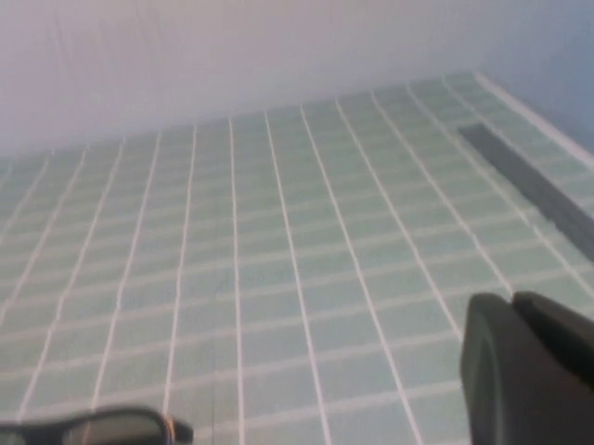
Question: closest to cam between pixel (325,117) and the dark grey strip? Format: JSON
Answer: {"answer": "dark grey strip"}

